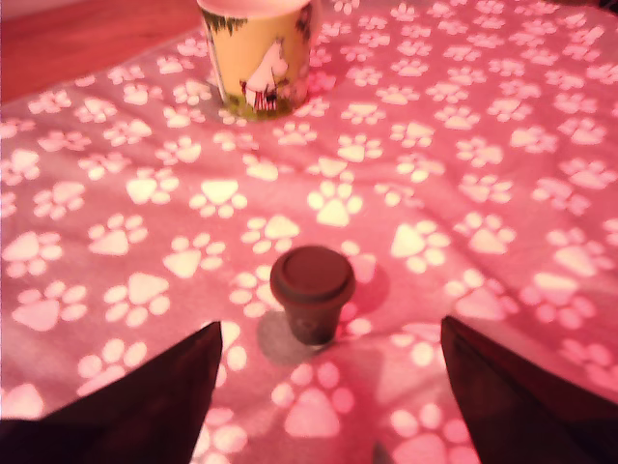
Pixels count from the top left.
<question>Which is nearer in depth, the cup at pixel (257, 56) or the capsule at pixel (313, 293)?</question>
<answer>Pretty sure it's the capsule.</answer>
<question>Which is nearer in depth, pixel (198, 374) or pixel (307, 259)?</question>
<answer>Pretty sure it's pixel (198, 374).</answer>
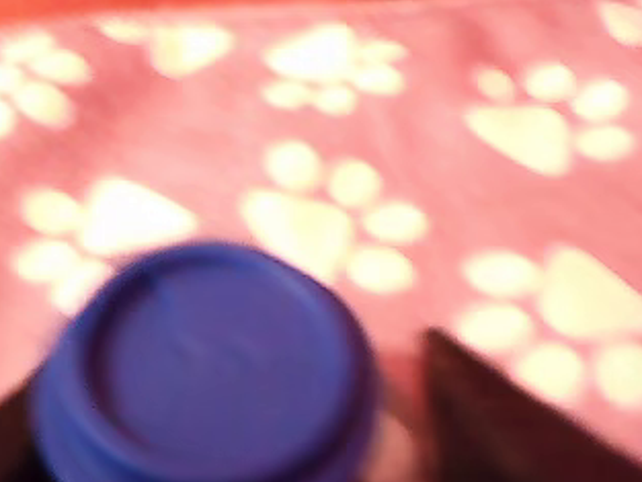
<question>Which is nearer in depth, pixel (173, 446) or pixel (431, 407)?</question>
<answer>Pretty sure it's pixel (173, 446).</answer>
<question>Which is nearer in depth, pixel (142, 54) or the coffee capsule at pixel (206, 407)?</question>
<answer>Pretty sure it's the coffee capsule at pixel (206, 407).</answer>
